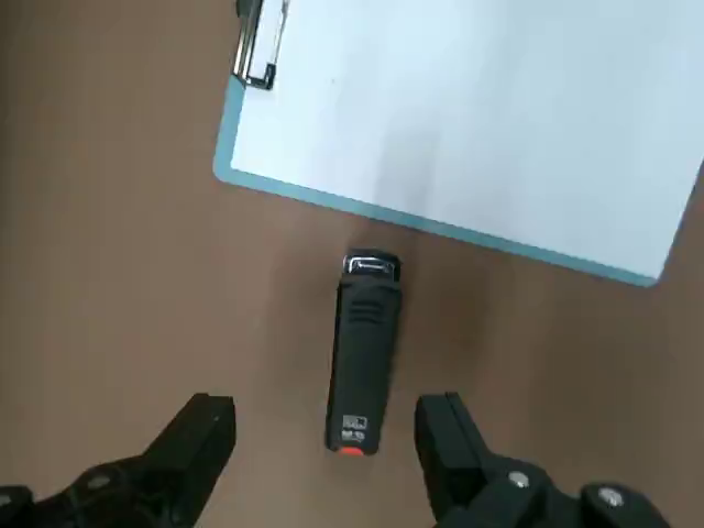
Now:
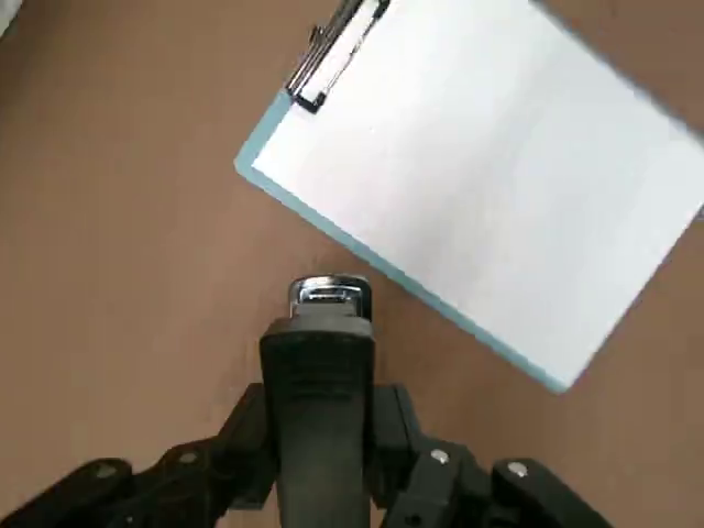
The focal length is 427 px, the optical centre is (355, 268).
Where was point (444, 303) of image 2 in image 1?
[483, 233]
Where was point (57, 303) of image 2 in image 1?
[110, 367]
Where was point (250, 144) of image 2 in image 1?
[221, 146]
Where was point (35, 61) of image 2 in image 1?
[2, 150]
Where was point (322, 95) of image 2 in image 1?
[271, 66]
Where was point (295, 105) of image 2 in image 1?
[248, 87]
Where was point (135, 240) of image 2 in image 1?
[154, 284]
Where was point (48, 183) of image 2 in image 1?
[59, 259]
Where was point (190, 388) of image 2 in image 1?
[259, 407]
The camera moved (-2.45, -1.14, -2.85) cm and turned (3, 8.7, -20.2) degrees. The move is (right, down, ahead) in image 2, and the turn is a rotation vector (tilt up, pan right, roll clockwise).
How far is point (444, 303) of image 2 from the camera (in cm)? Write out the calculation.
In image 1: (483, 233)
Lens distortion: small
Without the rotation = (483, 233) rotated by (-3, -8.7, 20.2) degrees = (416, 289)
Disparity in x = 416 - 444 = -28 px
Pixels from centre = 416 - 355 = 61 px
Depth = (focal length · move right - pixels from centre · move ahead) / disparity = (427 · (-2.45) - 61 · (-2.85)) / (-28) = (-1046.15 - (-173.85)) / (-28) = -872.3 / (-28) = 31.2 cm
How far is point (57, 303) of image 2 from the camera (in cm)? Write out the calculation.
In image 1: (110, 367)
Lens distortion: small
Without the rotation = (110, 367) rotated by (-3, -8.7, 20.2) degrees = (-14, 288)
Disparity in x = -14 - 57 = -71 px
Pixels from centre = -14 - 355 = -369 px
Depth = (focal length · move right - pixels from centre · move ahead) / disparity = (427 · (-2.45) - (-369) · (-2.85)) / (-71) = (-1046.15 - 1051.65) / (-71) = -2097.8 / (-71) = 29.5 cm
